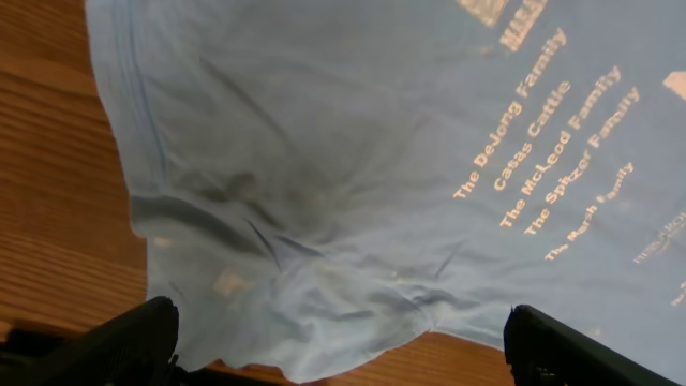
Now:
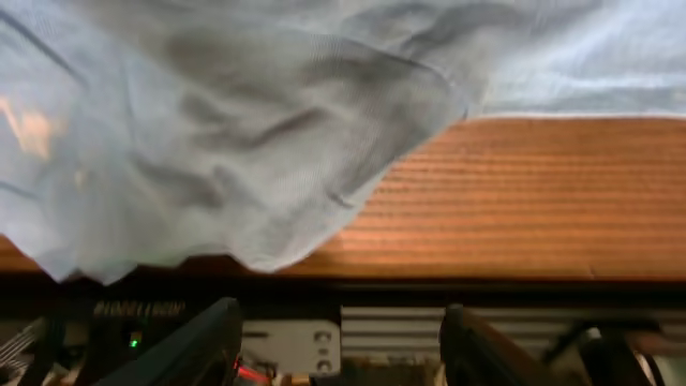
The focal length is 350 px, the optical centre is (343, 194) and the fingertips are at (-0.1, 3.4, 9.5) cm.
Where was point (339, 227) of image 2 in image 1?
[355, 366]
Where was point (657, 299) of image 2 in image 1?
out of view
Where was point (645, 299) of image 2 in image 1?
out of view
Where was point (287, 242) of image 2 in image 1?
[324, 368]
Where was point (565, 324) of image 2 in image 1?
out of view
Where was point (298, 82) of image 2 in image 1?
[369, 300]
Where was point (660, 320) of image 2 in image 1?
out of view
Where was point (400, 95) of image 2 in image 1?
[409, 318]
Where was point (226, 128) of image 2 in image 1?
[327, 308]
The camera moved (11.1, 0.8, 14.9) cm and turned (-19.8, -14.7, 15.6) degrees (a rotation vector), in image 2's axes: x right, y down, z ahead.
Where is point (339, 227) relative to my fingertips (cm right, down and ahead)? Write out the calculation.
Same point in image 1: (355, 366)
Lens distortion: small
Corrected for the turn = (355, 366) rotated by (19.8, 14.7, -15.6) degrees = (471, 218)
Shift in x = 471 − 339 = 132 px
Pixels from centre = 471 − 343 = 128 px
Depth = (focal length × move right − pixels from centre × move ahead) ÷ shift = (350 × 11.1 − 128 × 14.9) ÷ 132 = (3885 − 1907.2) ÷ 132 = 1977.8 ÷ 132 = 15.0 cm
Right of the camera = (x − centre x) × depth ÷ focal length = (339 − 343) × 15.0 ÷ 350 = -0.2 cm
Down from the camera = (y − centre y) × depth ÷ focal length = (227 − 194) × 15.0 ÷ 350 = 1.4 cm
From the fingertips = (right, down, depth) − fingertips = (-0.2, 1.4, 15.0) − (-0.1, 3.4, 9.5) = (-0.1, -2.0, 5.5) cm
If I closed now, would that point be between the fingertips? no
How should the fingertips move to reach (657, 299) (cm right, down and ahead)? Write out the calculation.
Same point in image 1: out of view, so can't triangulate
Depth ≈ 18.5 cm
Right of the camera ≈ 16.8 cm
Down from the camera ≈ 5.7 cm
From the fingertips = (right, down, depth) − fingertips = (16.8, 5.7, 18.5) − (-0.1, 3.4, 9.5) = (16.9, 2.3, 9.0) cm
If I closed now, would that point be between the fingertips? no
